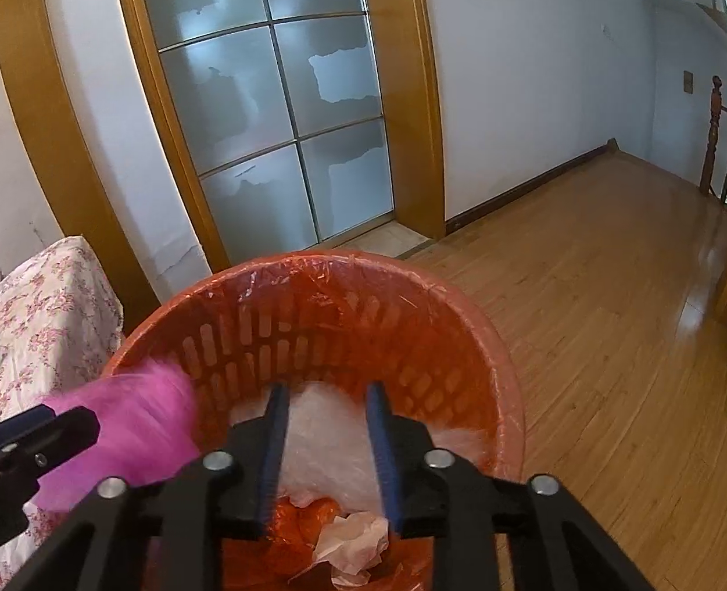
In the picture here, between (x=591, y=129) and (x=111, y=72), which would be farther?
(x=591, y=129)

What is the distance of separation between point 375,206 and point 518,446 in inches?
66.70

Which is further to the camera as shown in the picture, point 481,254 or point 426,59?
point 481,254

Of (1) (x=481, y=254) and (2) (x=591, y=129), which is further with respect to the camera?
(2) (x=591, y=129)

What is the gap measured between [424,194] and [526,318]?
2.366 ft

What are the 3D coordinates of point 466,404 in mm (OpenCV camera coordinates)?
(69, 71, 222)

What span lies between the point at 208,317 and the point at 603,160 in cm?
350.3

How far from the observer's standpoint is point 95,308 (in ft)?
1.13

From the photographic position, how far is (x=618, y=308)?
120.7 cm

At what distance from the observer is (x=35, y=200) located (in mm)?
618

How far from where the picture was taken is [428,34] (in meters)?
1.09

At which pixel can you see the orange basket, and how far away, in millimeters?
(330, 299), 297 millimeters

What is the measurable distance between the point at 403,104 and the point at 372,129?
0.689 feet

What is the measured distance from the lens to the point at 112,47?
56.9 cm

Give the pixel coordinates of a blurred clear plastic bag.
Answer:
[324, 439]

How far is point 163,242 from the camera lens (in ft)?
3.06

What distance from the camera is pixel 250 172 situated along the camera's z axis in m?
1.30

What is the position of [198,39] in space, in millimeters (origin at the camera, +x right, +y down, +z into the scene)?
(-543, -904, 908)

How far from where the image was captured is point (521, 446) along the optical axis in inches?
5.70
